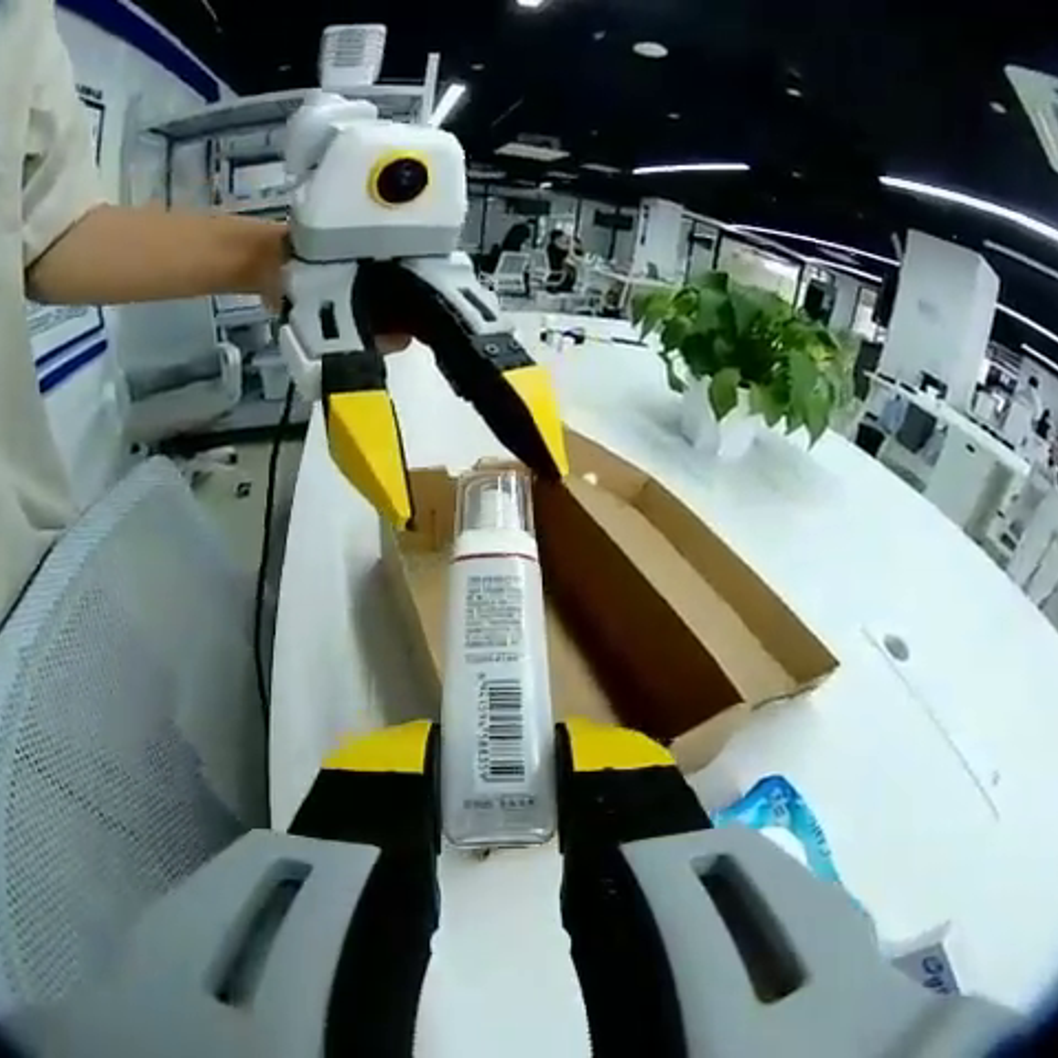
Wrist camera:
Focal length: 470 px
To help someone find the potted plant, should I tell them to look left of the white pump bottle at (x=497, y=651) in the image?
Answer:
No
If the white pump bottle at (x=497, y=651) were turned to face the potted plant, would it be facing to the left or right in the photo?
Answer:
Right
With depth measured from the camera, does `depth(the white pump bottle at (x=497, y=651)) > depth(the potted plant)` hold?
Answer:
No
